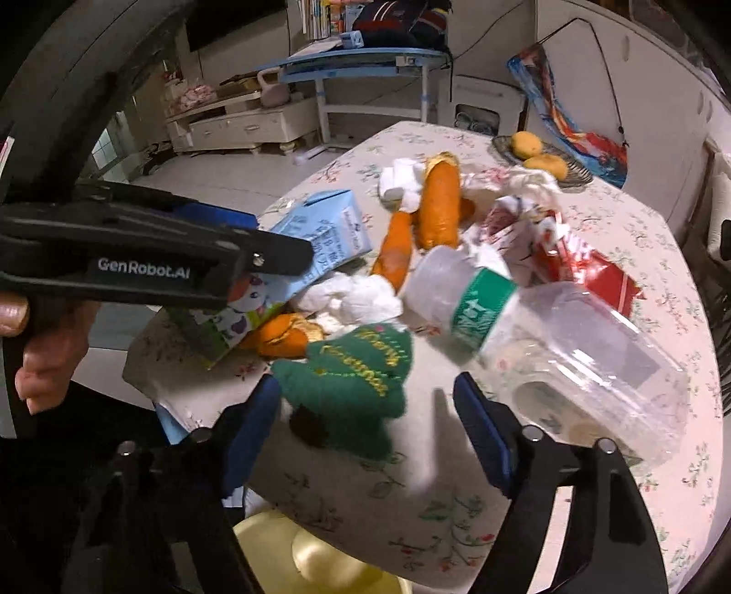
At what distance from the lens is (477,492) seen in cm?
9.8

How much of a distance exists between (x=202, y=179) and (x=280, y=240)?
5.940ft

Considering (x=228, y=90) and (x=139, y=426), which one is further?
(x=228, y=90)

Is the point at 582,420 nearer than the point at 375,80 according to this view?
Yes

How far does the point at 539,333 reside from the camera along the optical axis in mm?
94

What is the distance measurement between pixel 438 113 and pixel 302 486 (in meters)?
1.318

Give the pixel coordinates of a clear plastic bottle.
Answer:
(548, 338)

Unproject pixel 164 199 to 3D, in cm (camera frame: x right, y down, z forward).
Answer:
(-10.8, -5.8, 11.5)

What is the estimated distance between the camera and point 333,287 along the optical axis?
0.147 m

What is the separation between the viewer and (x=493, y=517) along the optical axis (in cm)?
8.9

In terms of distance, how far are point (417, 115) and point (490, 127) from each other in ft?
1.113

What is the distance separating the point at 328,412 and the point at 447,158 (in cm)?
20.4

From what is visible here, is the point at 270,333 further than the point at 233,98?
No

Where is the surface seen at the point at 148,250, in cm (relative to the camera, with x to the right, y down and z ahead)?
(-5.2, -1.4, 5.2)

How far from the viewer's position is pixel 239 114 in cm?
129.6

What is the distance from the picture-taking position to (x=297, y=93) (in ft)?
4.037

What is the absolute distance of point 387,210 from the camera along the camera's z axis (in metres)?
0.232

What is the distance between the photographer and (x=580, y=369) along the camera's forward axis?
8.2 cm
